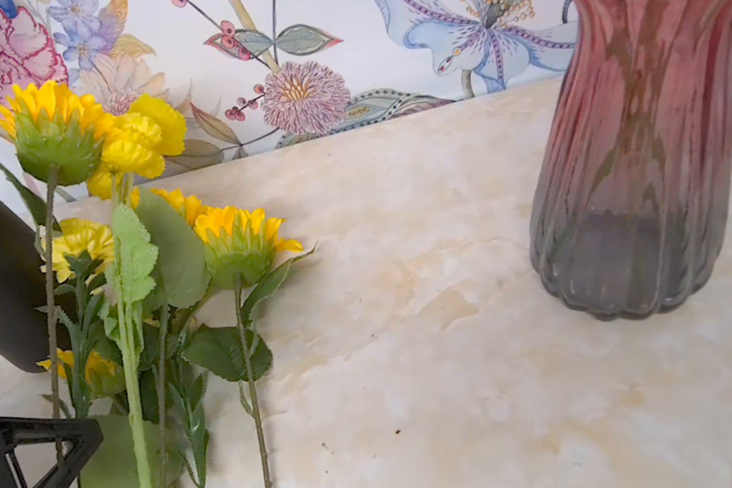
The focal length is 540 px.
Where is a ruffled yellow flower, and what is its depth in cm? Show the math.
Pixel: (240, 236)
Opposite edges: (207, 253), (279, 228)
Span in pixels = √((279 − 207)² + (253 − 228)²) = 76 px
Physical span ≈ 6.1 cm
Depth = focal length × physical span / span in pixels = 540 × 6.1 / 76 = 43.3 cm
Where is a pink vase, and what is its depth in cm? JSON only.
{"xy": [637, 156], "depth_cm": 26.1}
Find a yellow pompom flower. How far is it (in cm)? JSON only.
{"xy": [83, 236], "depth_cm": 42.4}
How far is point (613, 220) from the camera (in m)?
0.29
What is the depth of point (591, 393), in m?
0.32
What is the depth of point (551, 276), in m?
0.35
